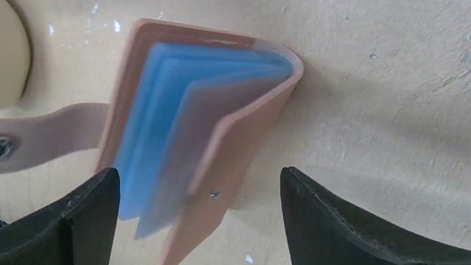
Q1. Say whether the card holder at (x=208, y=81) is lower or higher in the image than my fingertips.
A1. higher

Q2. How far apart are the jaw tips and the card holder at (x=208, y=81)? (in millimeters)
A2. 36

